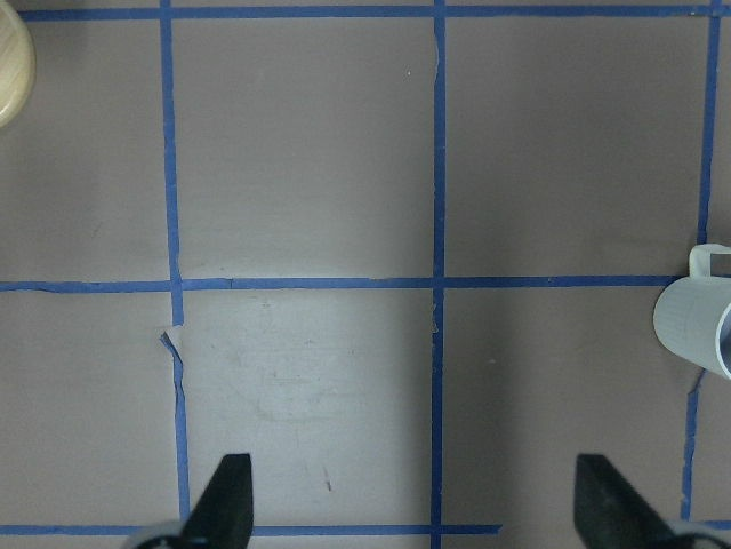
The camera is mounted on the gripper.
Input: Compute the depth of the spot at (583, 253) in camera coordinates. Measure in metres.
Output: About 0.483 metres
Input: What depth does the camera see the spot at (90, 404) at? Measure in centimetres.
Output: About 49.6 centimetres
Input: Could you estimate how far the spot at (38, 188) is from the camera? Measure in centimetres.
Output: About 47.5 centimetres
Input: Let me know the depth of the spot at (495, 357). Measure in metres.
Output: About 0.493 metres
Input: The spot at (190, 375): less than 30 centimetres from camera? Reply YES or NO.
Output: NO
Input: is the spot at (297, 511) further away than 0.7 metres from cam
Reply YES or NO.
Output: NO
